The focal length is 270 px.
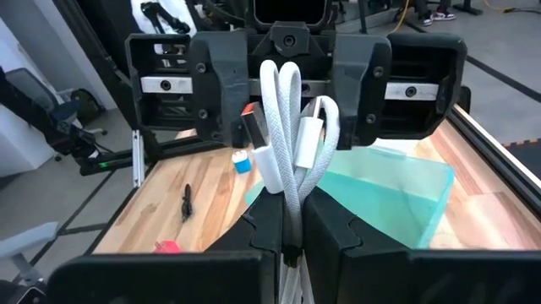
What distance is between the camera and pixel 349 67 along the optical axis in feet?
0.432

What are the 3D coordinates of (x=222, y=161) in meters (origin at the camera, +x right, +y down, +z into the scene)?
(-0.114, 0.026, 0.688)

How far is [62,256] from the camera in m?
2.047

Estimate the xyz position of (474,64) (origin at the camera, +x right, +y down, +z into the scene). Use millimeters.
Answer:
(2014, -845, 2650)

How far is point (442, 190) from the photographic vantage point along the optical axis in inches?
15.37

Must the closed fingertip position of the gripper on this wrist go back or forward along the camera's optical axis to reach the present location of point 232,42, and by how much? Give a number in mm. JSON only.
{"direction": "forward", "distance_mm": 26}

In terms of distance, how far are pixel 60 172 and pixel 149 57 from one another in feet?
13.409

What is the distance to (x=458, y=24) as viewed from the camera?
143.88 inches

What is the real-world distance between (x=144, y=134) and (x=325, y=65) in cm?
69.7

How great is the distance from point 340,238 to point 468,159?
505 mm

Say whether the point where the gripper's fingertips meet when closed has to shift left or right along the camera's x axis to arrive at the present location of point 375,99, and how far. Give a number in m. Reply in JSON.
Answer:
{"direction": "right", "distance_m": 0.046}

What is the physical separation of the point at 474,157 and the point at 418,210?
0.157 m

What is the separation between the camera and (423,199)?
16.42 inches

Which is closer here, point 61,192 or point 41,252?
point 41,252

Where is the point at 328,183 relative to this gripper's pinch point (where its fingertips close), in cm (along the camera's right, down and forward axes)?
(10.1, 4.1, 39.9)

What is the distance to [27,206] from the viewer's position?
2.862 m

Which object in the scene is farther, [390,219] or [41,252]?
[41,252]

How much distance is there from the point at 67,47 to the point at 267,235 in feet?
16.608

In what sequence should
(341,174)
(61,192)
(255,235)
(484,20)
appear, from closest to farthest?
1. (255,235)
2. (341,174)
3. (61,192)
4. (484,20)

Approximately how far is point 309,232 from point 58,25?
5020mm

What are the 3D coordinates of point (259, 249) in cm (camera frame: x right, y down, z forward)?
(-0.2, 2.1, 5.9)

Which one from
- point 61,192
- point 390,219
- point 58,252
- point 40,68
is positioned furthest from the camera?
point 40,68

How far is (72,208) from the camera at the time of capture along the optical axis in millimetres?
2579

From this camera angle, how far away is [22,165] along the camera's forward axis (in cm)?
350.4

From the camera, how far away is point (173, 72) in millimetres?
164

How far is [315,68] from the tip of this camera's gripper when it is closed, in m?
0.084

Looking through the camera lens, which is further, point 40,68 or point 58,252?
point 40,68
